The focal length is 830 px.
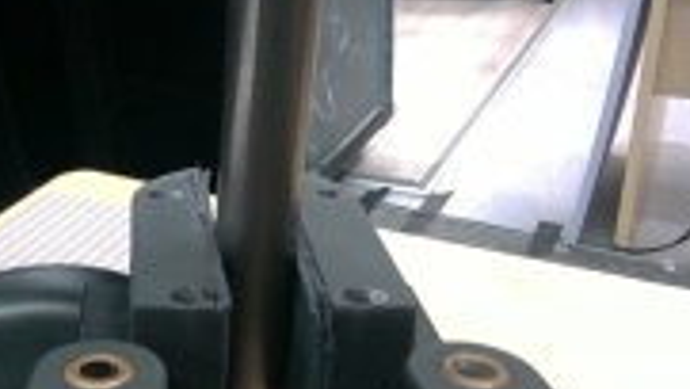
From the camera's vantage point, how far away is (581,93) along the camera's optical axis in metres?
2.53

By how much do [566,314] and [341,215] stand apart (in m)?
0.45

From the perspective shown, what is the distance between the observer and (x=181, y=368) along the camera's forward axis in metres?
0.08

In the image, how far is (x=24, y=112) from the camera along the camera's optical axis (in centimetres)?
153.5

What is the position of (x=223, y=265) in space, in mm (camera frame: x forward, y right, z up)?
(88, -13, -7)

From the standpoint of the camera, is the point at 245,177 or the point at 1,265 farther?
the point at 1,265

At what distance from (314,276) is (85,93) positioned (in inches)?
63.39

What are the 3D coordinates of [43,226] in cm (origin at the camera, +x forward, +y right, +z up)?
(61.3, -23.3, -2.5)

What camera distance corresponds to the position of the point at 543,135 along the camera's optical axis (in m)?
2.28

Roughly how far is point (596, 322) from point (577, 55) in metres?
2.41

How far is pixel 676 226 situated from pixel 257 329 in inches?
73.90

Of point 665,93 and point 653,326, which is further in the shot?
point 665,93

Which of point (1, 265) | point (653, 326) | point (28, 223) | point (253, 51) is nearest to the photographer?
point (253, 51)

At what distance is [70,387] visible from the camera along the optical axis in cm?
6.5

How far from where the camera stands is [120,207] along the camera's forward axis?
25.03 inches

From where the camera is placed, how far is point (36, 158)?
5.205ft

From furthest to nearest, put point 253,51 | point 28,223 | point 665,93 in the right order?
1. point 665,93
2. point 28,223
3. point 253,51

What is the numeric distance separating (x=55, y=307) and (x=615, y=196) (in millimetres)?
1568

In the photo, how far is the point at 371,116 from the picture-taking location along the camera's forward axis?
7.080 ft

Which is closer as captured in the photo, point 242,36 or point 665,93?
point 242,36

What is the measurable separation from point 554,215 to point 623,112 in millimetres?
277

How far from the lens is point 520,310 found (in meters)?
0.52

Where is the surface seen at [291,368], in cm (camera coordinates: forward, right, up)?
(8.9, -0.6, -1.8)
